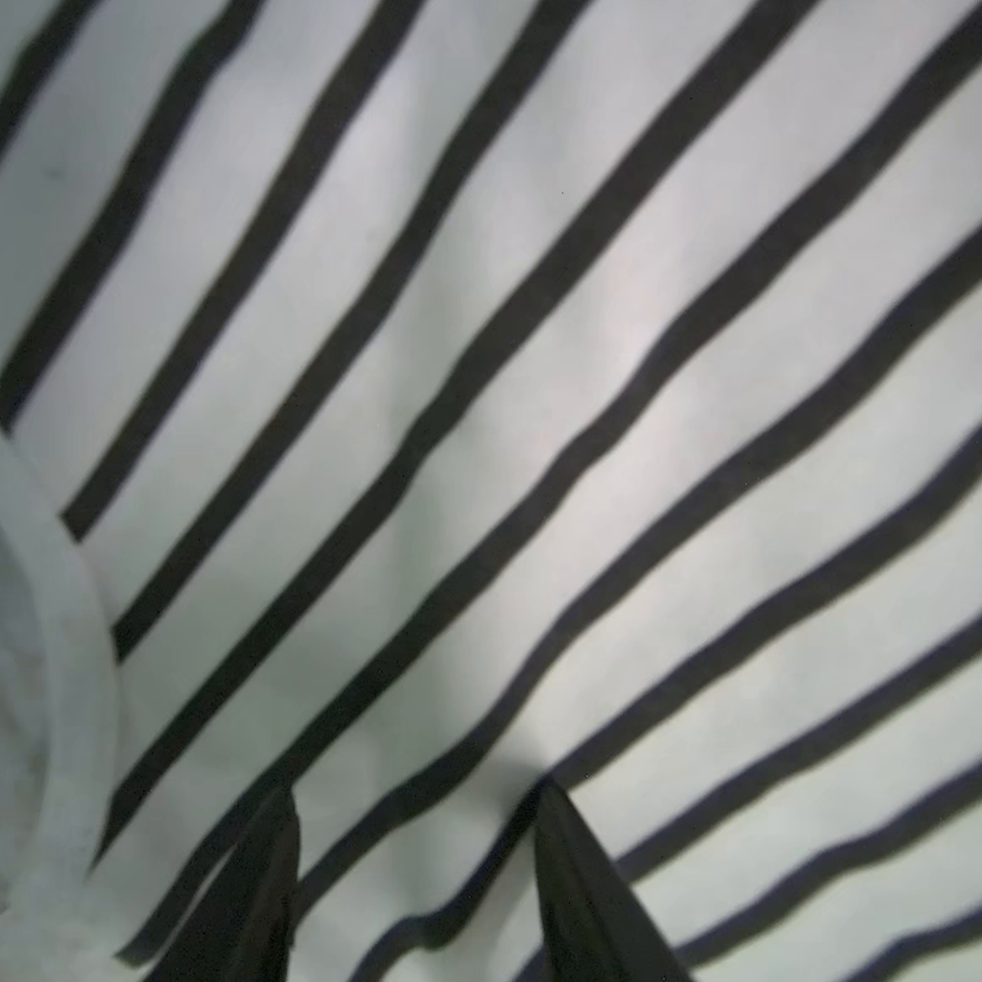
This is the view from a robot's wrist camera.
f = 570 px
For the TCP to aim directly at the striped cloth at (594, 366), the required in-plane correction is 1.1 inches to the right and 2.6 inches up.
Measured along the approach axis, the fingertips are short of the striped cloth at (594, 366) by 0.6 inches.
